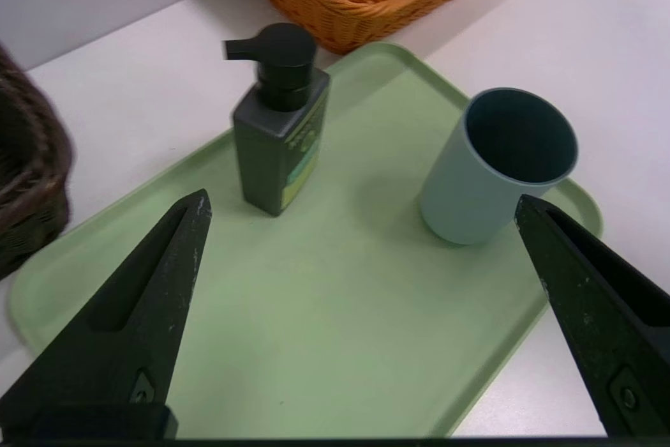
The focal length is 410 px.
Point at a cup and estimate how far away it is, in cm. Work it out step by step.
Pixel: (508, 155)
Edges: (422, 215), (555, 108)
Span in pixels = sqrt((555 - 422)**2 + (215 - 108)**2) = 171 px
Actual span ~ 11.3 cm
Depth = focal length * actual span / span in pixels = 410 * 11.3 / 171 = 27.1 cm
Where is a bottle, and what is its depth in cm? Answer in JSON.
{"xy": [278, 113], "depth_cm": 23.1}
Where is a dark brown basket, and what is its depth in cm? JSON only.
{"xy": [12, 209], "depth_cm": 20.1}
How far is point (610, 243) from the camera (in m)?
0.342
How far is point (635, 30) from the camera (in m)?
0.476
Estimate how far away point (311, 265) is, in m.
0.304
